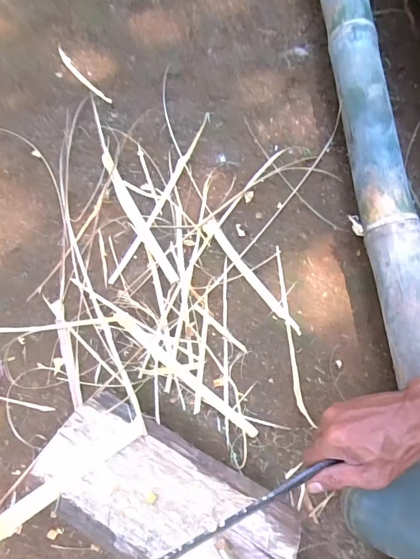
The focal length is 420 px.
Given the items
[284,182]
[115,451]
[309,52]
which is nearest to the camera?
[115,451]

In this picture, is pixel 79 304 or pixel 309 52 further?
pixel 309 52

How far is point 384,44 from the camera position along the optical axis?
861 mm

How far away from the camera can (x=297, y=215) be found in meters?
0.71

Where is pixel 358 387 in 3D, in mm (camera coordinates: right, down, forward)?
(214, 156, 601)

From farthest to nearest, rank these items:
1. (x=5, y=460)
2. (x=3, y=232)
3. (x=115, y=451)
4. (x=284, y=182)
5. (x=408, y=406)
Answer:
1. (x=284, y=182)
2. (x=3, y=232)
3. (x=5, y=460)
4. (x=115, y=451)
5. (x=408, y=406)

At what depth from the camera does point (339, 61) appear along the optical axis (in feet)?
2.33

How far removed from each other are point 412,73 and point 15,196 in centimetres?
79.3

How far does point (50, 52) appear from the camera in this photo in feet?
2.80

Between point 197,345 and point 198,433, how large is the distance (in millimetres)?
120

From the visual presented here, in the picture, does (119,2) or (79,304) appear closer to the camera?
(79,304)

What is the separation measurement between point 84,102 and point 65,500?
659mm

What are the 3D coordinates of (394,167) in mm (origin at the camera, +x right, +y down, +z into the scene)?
(267, -162, 603)

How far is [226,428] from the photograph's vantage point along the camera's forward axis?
567 millimetres

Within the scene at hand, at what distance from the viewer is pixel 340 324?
2.079 ft

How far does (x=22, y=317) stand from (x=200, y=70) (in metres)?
0.58

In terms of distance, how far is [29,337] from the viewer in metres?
0.61

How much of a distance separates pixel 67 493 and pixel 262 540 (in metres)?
0.20

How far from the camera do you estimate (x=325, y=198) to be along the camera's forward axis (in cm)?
72.3

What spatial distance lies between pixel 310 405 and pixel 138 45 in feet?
2.57

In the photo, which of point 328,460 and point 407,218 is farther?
point 407,218

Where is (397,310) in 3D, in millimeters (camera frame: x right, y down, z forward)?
(248, 41, 552)

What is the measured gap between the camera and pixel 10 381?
585mm
